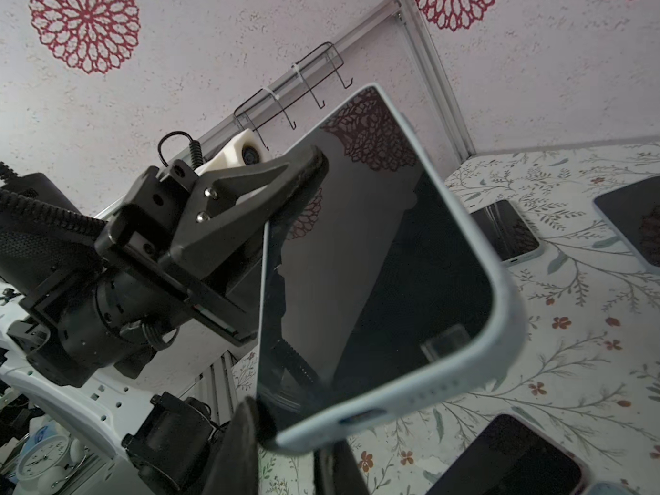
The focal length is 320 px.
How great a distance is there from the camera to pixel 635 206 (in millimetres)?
428

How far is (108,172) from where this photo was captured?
0.548 metres

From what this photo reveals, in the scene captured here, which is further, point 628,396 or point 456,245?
point 628,396

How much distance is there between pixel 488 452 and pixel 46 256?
372 millimetres

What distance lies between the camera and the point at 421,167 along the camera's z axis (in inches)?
4.14

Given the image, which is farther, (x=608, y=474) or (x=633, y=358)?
(x=633, y=358)

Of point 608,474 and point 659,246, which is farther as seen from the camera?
point 659,246

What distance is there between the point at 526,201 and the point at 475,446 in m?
0.390

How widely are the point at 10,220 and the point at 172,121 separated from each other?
0.490 m

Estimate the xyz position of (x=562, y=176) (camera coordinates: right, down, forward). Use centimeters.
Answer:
(36.7, -10.8, 56.3)

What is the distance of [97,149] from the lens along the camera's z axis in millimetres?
534

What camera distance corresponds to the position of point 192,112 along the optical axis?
1.937 feet

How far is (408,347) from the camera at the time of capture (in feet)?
0.240

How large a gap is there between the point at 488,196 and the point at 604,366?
0.363 meters

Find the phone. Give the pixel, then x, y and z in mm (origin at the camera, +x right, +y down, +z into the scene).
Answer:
(370, 261), at (11, 4, 97)

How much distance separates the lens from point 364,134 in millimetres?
143

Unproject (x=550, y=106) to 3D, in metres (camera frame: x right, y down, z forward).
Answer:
(0.398, -0.243, 0.641)

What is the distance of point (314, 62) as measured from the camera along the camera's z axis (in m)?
0.647
